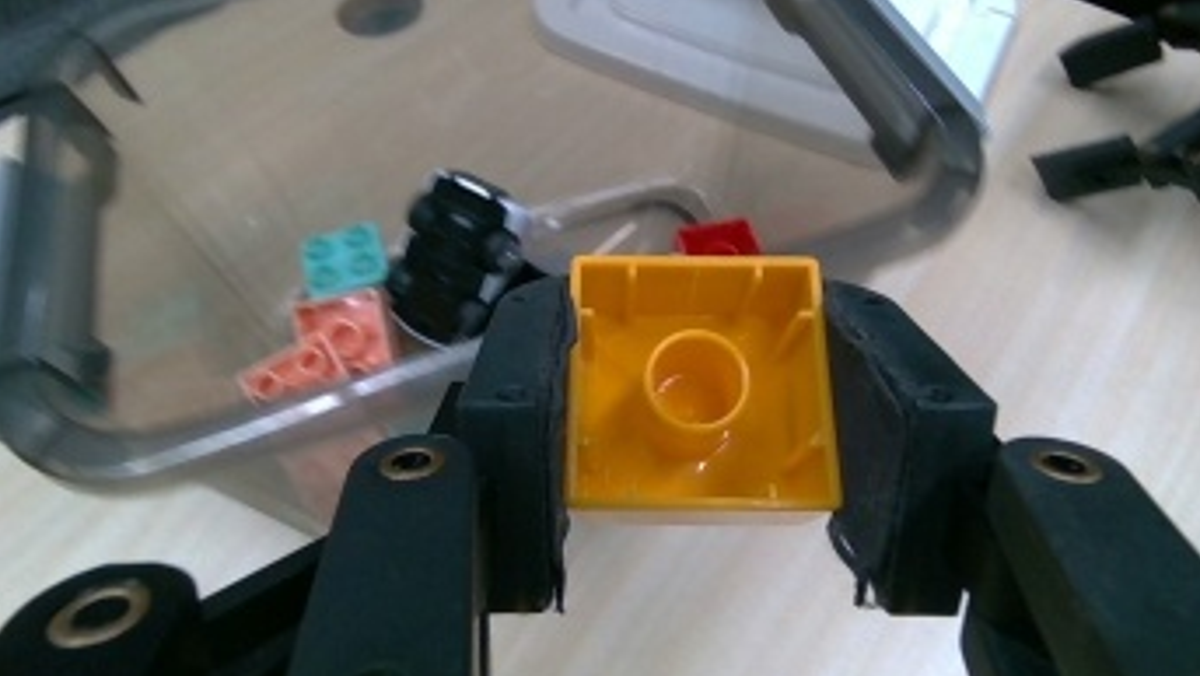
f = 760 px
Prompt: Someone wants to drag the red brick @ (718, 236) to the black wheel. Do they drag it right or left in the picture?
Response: left

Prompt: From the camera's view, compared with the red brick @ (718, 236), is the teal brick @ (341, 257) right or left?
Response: left

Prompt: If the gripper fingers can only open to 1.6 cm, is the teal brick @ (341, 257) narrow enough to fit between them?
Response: no

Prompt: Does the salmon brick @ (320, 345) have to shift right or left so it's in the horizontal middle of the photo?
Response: right

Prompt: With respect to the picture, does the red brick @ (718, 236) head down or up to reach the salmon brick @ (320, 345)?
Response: down

